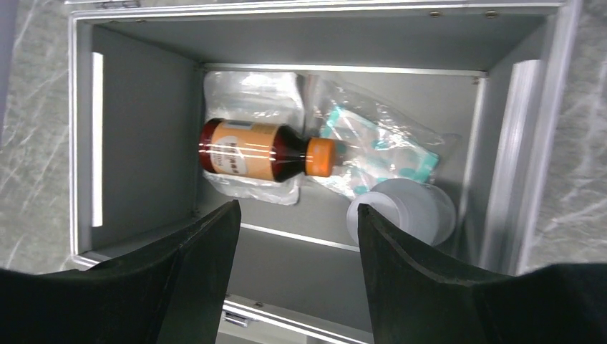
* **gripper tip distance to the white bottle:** 0.072 meters
